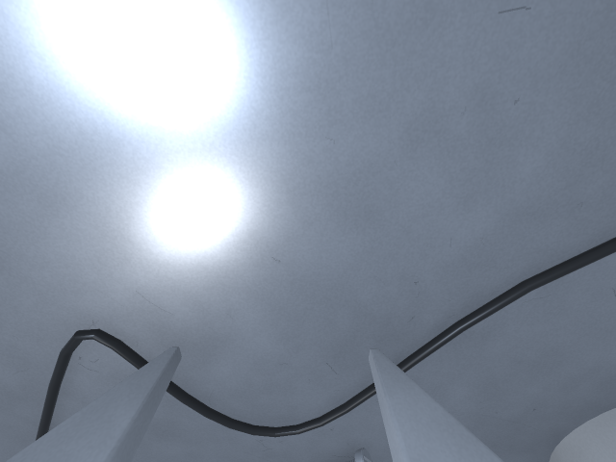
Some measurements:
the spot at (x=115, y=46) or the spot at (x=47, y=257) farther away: the spot at (x=47, y=257)
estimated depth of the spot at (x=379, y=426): 115 millimeters
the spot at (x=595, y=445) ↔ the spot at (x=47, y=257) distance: 223 millimeters
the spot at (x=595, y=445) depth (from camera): 110 millimeters
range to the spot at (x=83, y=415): 66 millimeters
